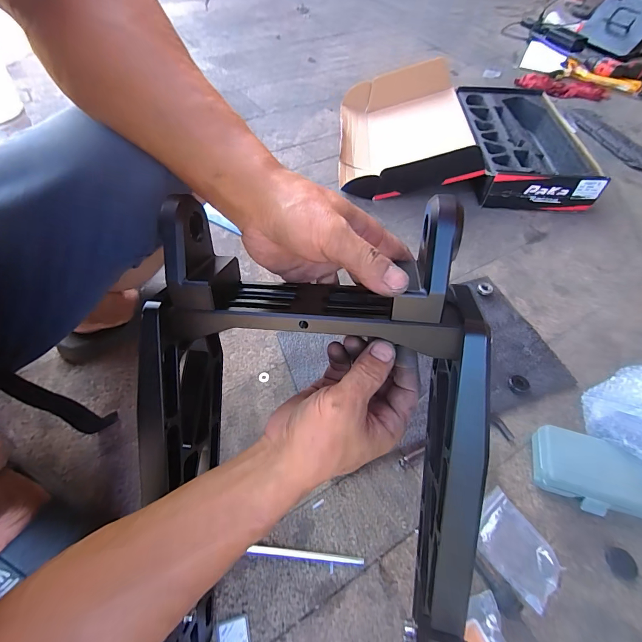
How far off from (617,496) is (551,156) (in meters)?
0.784

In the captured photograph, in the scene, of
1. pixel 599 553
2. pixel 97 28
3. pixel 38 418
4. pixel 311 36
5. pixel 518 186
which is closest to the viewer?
pixel 97 28

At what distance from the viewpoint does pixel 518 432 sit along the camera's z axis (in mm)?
535

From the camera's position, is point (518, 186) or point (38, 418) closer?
point (38, 418)

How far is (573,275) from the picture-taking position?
735 millimetres

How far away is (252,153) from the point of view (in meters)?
0.228

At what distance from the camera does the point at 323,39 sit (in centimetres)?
141.0

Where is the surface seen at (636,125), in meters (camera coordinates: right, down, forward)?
(0.940, -0.582, 1.087)

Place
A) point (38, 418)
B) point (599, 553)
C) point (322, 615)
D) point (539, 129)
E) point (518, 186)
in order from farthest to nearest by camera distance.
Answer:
point (539, 129) > point (518, 186) > point (38, 418) > point (599, 553) > point (322, 615)

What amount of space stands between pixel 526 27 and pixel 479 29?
0.628 ft

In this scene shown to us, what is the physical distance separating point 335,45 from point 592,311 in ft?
4.364

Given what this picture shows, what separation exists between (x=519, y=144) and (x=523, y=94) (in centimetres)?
28.6

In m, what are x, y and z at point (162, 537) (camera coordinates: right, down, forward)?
(-0.097, 0.132, 0.211)

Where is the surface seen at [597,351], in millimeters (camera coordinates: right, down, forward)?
(487, 54, 632)

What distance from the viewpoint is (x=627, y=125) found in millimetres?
1088

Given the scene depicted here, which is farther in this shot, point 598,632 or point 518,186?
point 518,186

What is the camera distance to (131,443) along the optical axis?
498mm

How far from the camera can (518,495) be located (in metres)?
0.482

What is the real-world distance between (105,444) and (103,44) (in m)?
0.476

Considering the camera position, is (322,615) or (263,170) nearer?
(263,170)

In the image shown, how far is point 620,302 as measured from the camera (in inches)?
27.76

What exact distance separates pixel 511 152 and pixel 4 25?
41.20 inches

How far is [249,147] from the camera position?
22.9 centimetres
